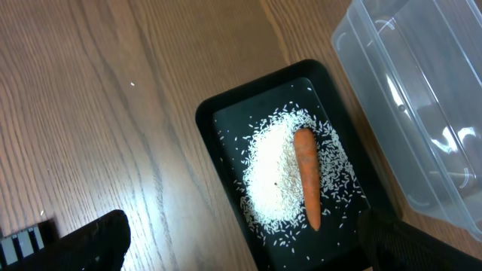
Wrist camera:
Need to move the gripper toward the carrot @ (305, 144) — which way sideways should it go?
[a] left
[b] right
b
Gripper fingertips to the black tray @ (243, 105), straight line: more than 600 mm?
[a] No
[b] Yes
a
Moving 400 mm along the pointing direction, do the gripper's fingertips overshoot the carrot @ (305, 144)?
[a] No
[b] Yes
b
